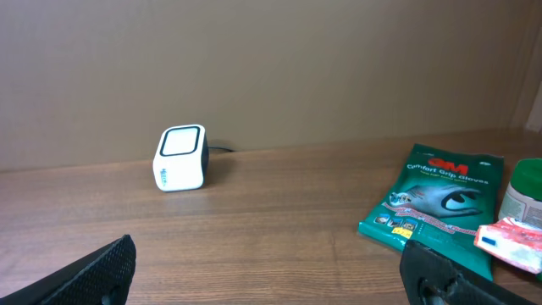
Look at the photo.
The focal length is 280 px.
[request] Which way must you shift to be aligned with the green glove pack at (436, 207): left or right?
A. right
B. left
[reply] A
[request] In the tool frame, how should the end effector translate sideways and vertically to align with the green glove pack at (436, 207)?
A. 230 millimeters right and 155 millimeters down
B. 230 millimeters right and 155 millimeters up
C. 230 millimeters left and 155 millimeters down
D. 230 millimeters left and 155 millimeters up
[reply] A
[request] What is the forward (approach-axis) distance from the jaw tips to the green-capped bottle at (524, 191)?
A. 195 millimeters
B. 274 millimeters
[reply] A
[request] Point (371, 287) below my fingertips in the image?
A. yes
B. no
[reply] A
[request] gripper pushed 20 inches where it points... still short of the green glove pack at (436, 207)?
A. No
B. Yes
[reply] A
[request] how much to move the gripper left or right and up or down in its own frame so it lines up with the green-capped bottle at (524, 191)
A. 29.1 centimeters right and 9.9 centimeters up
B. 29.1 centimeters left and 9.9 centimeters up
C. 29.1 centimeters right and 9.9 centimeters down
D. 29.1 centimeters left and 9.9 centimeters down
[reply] C
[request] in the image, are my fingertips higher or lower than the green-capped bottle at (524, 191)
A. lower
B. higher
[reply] A
